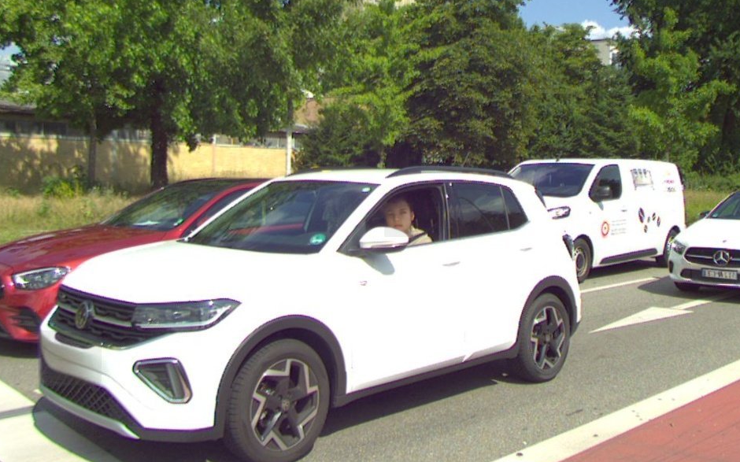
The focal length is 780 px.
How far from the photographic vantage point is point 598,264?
12158mm

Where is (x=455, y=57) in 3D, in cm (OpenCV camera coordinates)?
(355, -701, 3239)

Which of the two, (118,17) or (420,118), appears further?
(420,118)

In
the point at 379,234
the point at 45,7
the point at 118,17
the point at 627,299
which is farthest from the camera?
the point at 45,7

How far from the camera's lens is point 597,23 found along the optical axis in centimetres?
5112

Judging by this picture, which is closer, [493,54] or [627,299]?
[627,299]

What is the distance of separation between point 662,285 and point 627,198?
1860 mm

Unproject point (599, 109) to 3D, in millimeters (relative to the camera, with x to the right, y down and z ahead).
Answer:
(12702, -6525, 43438)

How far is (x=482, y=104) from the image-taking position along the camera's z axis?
34614 mm

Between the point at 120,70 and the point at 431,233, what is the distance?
13.3 metres

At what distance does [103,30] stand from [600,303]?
11.3 metres

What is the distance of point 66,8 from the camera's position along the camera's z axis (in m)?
15.5

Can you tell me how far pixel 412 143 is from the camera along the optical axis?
131ft

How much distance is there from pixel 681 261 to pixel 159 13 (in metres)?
11.2

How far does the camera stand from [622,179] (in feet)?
42.2

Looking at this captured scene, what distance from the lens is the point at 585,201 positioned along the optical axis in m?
11.7

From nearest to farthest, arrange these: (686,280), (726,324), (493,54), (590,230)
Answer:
(726,324), (686,280), (590,230), (493,54)

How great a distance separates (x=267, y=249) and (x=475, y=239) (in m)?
1.59

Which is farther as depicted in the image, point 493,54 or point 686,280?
point 493,54

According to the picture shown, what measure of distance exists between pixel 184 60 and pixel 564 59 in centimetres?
3179

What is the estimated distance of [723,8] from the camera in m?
45.6

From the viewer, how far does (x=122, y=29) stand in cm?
1625

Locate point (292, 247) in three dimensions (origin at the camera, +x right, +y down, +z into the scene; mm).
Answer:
(-446, 88, 4495)
